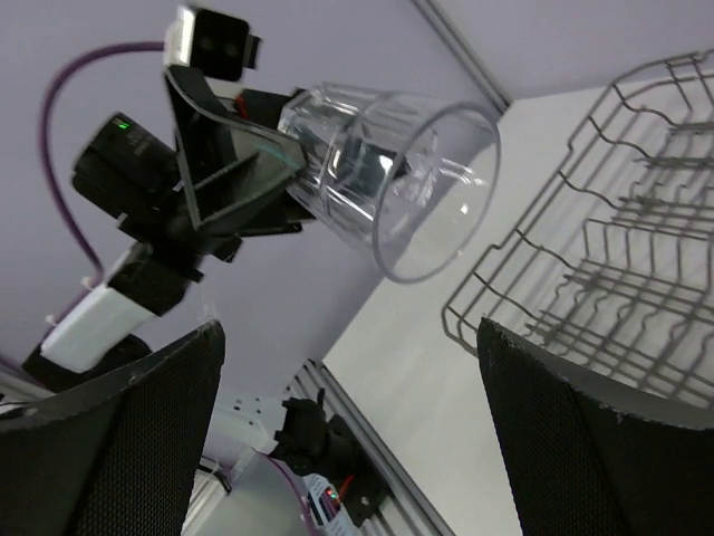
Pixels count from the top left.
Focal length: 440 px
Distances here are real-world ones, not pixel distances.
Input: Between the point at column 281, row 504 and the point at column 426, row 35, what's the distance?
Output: 37.0 inches
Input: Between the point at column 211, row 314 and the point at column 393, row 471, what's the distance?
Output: 18.2 inches
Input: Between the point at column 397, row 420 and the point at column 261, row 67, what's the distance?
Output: 25.7 inches
